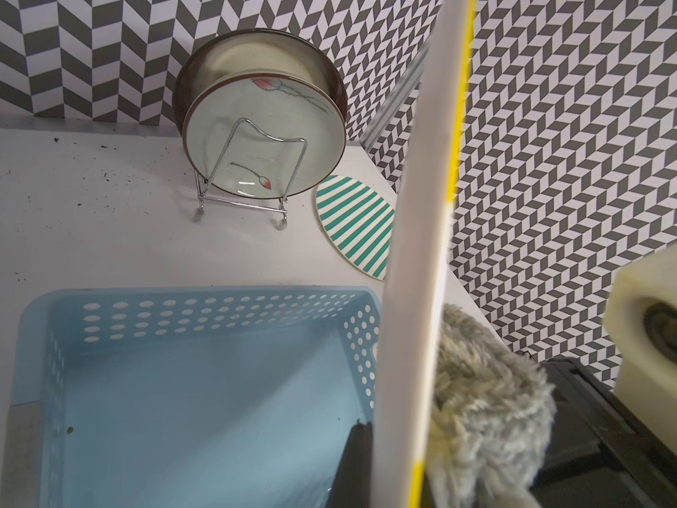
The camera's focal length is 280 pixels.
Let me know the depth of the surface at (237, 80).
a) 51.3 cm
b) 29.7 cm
b) 29.7 cm
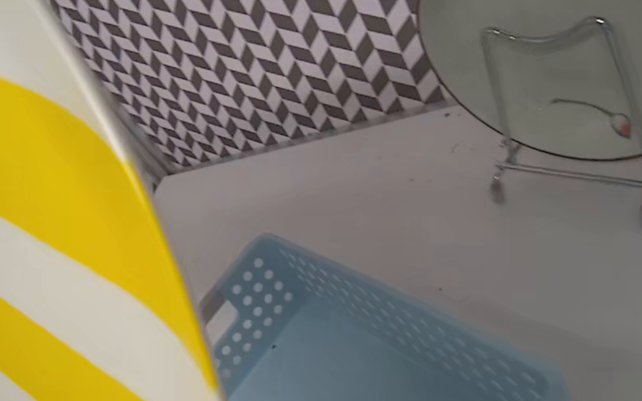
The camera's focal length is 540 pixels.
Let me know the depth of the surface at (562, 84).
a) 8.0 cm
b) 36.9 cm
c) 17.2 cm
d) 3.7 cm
b) 36.9 cm
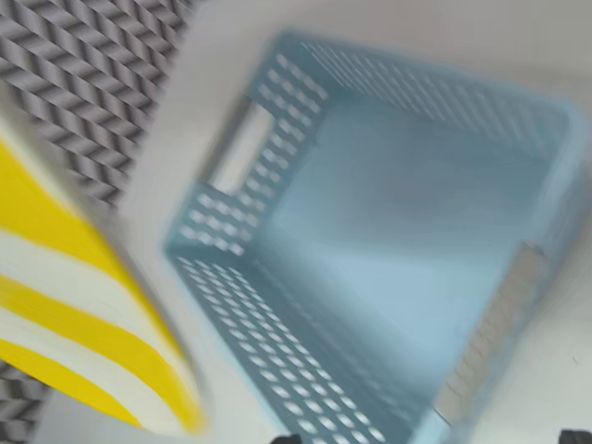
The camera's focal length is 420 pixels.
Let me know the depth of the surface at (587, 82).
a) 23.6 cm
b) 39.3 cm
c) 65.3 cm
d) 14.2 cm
a) 23.6 cm
